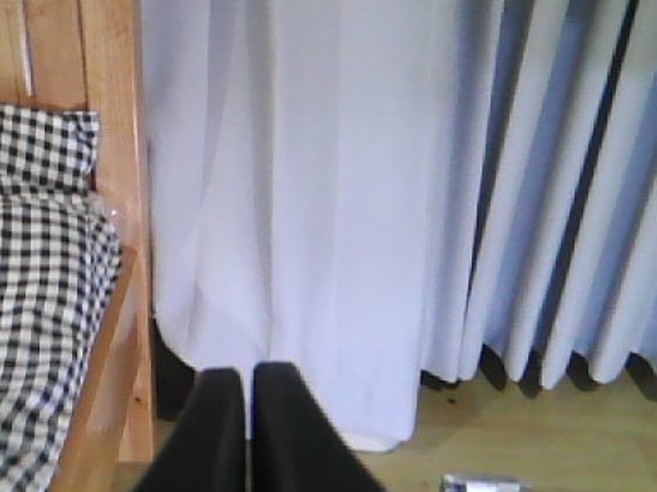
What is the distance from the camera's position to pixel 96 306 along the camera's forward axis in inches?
35.69

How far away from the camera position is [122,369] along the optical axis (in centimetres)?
104.9

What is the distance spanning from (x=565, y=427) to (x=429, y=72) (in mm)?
695

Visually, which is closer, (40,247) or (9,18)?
(40,247)

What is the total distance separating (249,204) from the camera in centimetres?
115.6

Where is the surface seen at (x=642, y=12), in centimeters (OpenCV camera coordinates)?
(41.3, -31.1, 117.7)

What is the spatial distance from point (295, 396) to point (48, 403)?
26.17 inches

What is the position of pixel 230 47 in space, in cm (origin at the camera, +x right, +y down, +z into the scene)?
(-12.7, -26.1, 109.9)

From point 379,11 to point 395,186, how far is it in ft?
0.774

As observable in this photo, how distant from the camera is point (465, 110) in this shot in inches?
48.78

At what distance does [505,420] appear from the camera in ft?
4.866

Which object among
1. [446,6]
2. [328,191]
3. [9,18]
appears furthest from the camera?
[328,191]

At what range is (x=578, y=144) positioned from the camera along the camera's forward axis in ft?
4.201

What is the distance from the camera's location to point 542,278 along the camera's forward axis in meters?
1.408

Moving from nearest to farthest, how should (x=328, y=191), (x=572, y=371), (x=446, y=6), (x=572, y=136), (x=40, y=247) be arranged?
(x=40, y=247) < (x=446, y=6) < (x=328, y=191) < (x=572, y=136) < (x=572, y=371)

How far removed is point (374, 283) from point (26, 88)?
21.42 inches

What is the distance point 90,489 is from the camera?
864 millimetres

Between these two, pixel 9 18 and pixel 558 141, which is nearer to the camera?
pixel 9 18

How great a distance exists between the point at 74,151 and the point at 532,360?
924 mm

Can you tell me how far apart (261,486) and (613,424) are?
150.6cm

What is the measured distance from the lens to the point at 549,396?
5.069ft

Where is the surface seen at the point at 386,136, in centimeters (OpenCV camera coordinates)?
(7.7, -14.6, 114.0)

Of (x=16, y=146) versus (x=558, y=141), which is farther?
(x=558, y=141)
